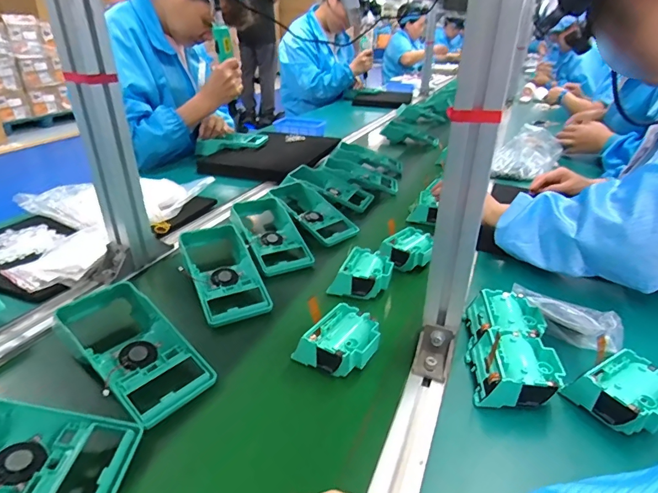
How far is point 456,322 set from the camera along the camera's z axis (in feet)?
1.41

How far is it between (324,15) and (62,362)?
2078mm

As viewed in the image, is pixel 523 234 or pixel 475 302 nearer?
pixel 475 302

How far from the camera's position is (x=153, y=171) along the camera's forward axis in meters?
1.07

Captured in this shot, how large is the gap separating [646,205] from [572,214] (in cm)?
8.6

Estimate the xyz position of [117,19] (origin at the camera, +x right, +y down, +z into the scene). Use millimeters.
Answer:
(-474, -513, 973)

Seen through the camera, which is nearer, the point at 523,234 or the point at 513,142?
the point at 523,234

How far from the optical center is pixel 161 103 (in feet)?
3.41

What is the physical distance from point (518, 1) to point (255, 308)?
0.42 m

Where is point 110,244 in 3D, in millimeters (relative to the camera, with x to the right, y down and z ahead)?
(-306, -3, 608)

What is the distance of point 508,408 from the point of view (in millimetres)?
386

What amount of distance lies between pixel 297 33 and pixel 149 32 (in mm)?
1112

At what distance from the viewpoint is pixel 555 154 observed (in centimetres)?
103.3

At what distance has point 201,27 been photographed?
105.2 centimetres

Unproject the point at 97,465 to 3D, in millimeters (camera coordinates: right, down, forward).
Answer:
(-191, 182, 359)

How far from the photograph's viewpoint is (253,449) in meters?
0.37

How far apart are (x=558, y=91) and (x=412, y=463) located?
191.4 cm

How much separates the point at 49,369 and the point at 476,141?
0.49m

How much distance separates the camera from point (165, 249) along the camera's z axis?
0.66 m

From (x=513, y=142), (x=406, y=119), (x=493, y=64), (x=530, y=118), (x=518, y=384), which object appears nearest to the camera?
(x=493, y=64)

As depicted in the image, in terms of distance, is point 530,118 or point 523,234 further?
point 530,118

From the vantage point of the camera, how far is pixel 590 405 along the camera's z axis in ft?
1.23

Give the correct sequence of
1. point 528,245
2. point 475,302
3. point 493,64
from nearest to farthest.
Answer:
1. point 493,64
2. point 475,302
3. point 528,245
